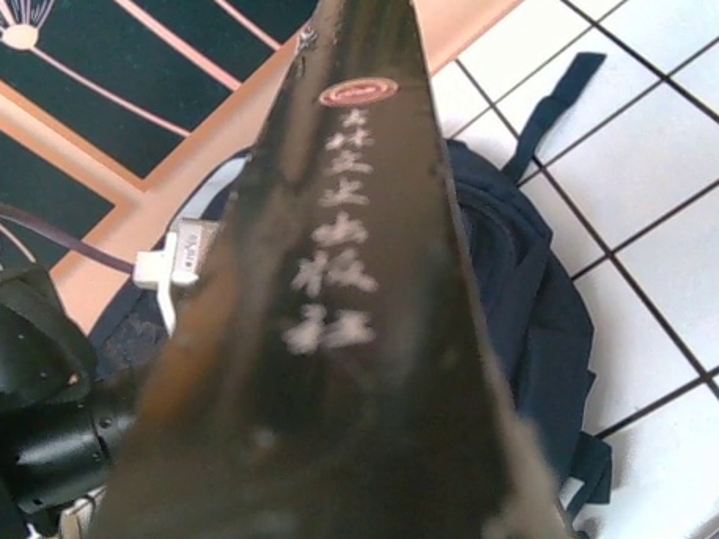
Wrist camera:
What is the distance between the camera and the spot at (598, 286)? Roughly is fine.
Roughly 15 inches.
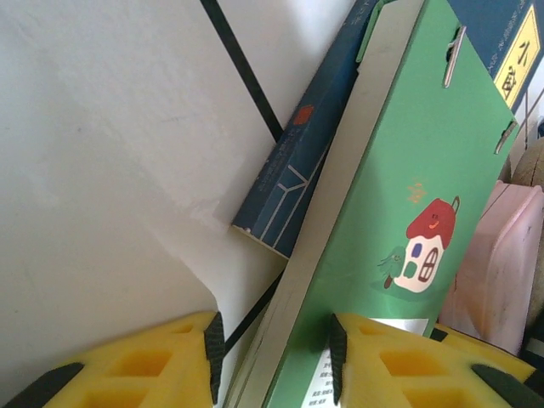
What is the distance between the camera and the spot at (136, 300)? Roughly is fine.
Roughly 3 inches.
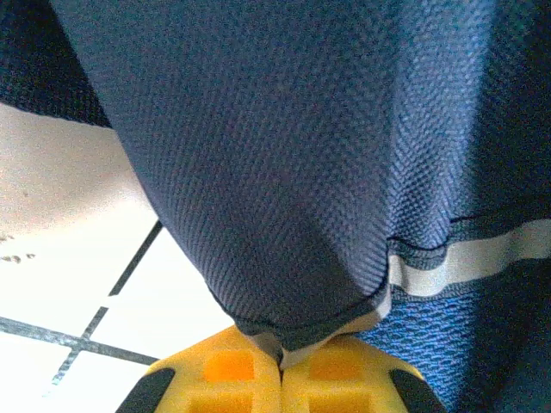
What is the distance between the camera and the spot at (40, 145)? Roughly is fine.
Roughly 4 inches.
